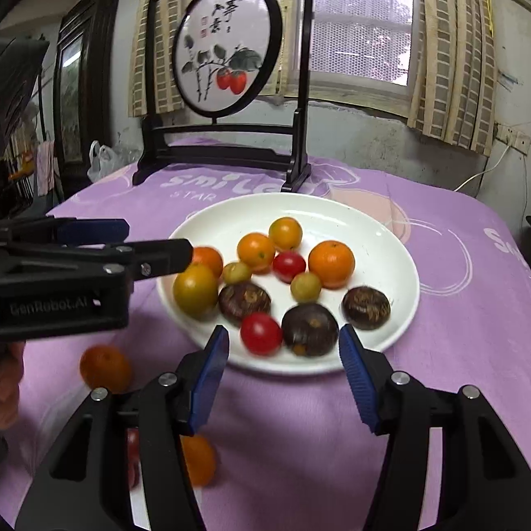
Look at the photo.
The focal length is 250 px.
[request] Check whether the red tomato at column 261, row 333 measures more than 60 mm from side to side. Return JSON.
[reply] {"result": false}
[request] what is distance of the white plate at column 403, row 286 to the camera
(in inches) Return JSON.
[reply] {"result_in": 8.8}
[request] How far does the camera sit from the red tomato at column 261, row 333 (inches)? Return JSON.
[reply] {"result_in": 6.5}
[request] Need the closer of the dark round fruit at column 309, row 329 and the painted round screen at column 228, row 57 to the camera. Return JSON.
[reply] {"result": "dark round fruit"}
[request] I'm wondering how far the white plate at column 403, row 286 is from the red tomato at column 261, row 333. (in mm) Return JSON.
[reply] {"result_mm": 144}
